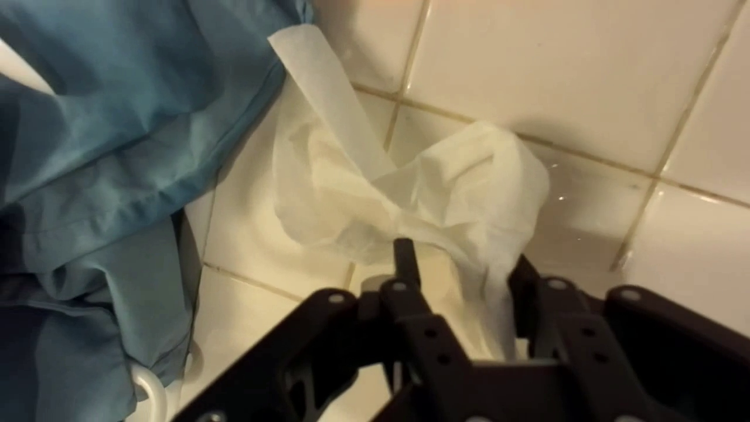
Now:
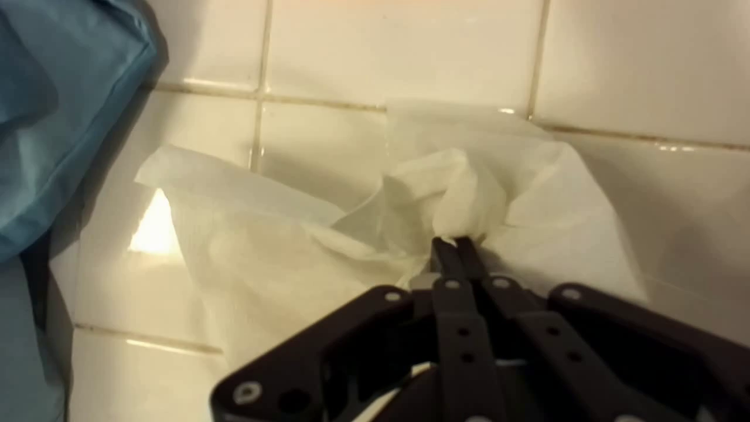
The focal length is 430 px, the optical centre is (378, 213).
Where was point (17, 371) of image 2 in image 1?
[166, 299]
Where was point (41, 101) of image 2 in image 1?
[213, 88]
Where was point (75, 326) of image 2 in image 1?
[204, 263]
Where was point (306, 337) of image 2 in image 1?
on the gripper
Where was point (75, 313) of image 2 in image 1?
[205, 254]
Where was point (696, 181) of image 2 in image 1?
out of view
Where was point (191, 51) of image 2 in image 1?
[338, 39]
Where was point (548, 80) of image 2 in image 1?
[692, 137]
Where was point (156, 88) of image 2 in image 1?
hidden
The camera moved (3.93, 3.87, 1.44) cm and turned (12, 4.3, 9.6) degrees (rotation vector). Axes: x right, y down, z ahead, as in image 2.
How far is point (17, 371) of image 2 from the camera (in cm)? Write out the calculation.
In image 1: (166, 299)
Lens distortion: small
Without the rotation = (166, 299) rotated by (-12, -4.3, -9.6) degrees = (133, 447)
Disparity in x = 133 - 17 = 116 px
Pixels from centre = 133 - 378 = -245 px
Depth = (focal length * move right - pixels from centre * move ahead) / disparity = (430 * 3.93 - (-245) * 1.44) / 116 = (1689.9 - (-352.8)) / 116 = 2042.7 / 116 = 17.6 cm
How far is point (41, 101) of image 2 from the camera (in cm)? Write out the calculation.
In image 1: (213, 88)
Lens distortion: small
Without the rotation = (213, 88) rotated by (-12, -4.3, -9.6) degrees = (169, 210)
Disparity in x = 169 - 41 = 128 px
Pixels from centre = 169 - 378 = -209 px
Depth = (focal length * move right - pixels from centre * move ahead) / disparity = (430 * 3.93 - (-209) * 1.44) / 128 = (1689.9 - (-300.96)) / 128 = 1990.86 / 128 = 15.6 cm
